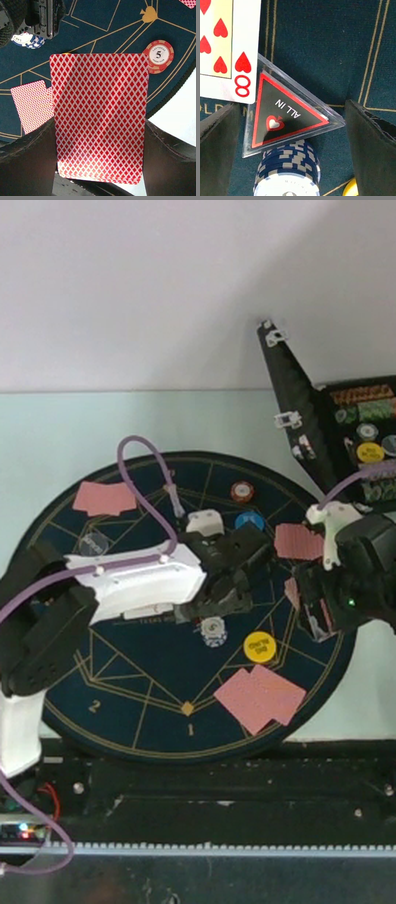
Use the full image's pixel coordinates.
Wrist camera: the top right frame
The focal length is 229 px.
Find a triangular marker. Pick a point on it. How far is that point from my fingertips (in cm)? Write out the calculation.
Where the fingertips would meet: pixel (292, 105), depth ≈ 14.9 cm
Triangular marker: pixel (284, 119), depth ≈ 14.3 cm
Forward = object depth - fingertip depth = 14.3 - 14.9 = -0.6 cm
Right of the fingertips ≈ -0.5 cm
Down from the fingertips ≈ 0.8 cm
Total distance = sqrt(forward^2 + right^2 + down^2) = sqrt((-0.6)^2 + (-0.5)^2 + 0.8^2) = 1.1 cm
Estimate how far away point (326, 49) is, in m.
0.14
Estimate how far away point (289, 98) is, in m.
0.14
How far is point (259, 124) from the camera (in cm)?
14.5
